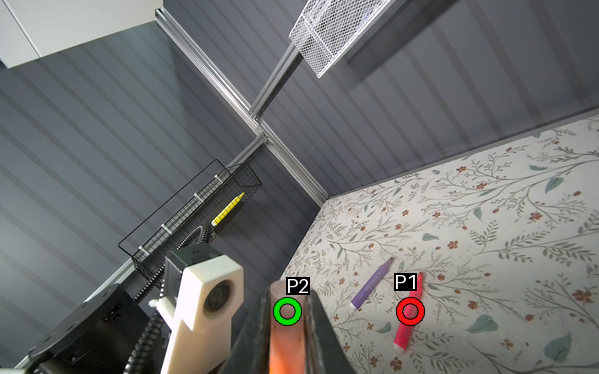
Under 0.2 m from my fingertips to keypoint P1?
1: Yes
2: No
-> 2
